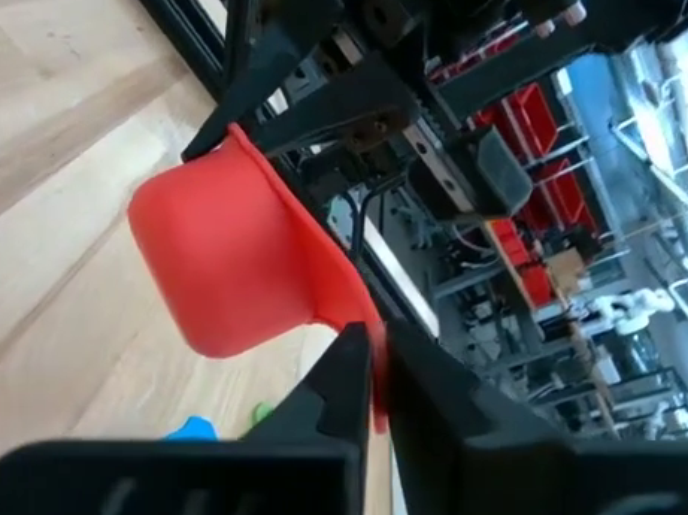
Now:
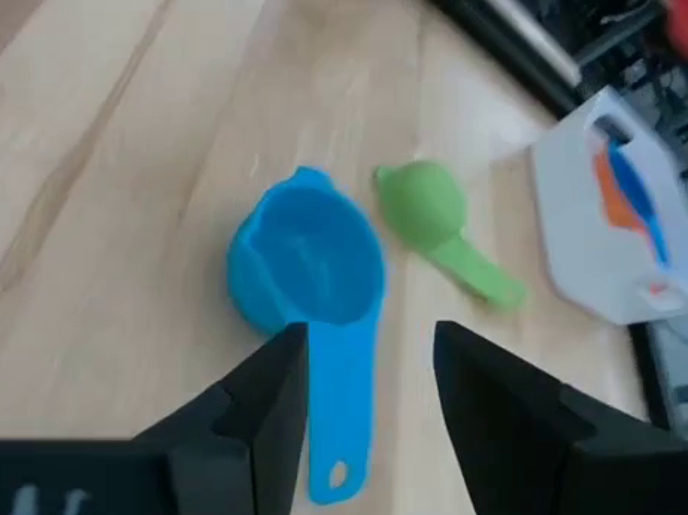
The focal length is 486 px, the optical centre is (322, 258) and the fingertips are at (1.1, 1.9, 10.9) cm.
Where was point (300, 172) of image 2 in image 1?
[190, 421]
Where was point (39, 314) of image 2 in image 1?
out of view
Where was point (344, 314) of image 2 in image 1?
out of view
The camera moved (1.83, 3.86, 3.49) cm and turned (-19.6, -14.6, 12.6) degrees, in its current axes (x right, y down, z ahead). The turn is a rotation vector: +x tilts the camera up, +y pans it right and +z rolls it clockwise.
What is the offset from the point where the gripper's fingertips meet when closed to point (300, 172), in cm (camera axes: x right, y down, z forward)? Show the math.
Same point in image 1: (190, 421)
Lens distortion: small
Without the rotation = (190, 421) rotated by (19.6, 14.6, -12.6) degrees = (339, 257)
Disparity in y = 257 - 172 = 85 px
Pixels from centre = 257 - 258 = -1 px
Depth = (focal length × move down - pixels from centre × move ahead) / disparity = (486 × 3.86 - (-1) × 3.49) / 85 = (1875.96 - (-3.49)) / 85 = 1879.45 / 85 = 22.1 cm
Right of the camera = (x - centre x) × depth / focal length = (300 - 322) × 22.1 / 486 = -1.0 cm
Down from the camera = (y - centre y) × depth / focal length = (172 - 258) × 22.1 / 486 = -3.9 cm
From the fingertips = (right, down, depth) - fingertips = (-1.0, -3.9, 22.1) - (1.1, 1.9, 10.9) = (-2.1, -5.8, 11.2) cm
Would the fingertips close on that exact spot? no
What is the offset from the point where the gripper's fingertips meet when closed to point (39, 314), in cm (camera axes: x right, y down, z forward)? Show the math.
Same point in image 1: out of view, so can't triangulate
Depth by eye ≈ 16.9 cm
Right of the camera = (x - centre x) × depth / focal length = (39 - 322) × 16.9 / 486 = -9.8 cm
Down from the camera = (y - centre y) × depth / focal length = (314 - 258) × 16.9 / 486 = 1.9 cm
From the fingertips = (right, down, depth) - fingertips = (-9.8, 1.9, 16.9) - (1.1, 1.9, 10.9) = (-10.9, 0.0, 6.0) cm
Would the fingertips close on that exact spot? no
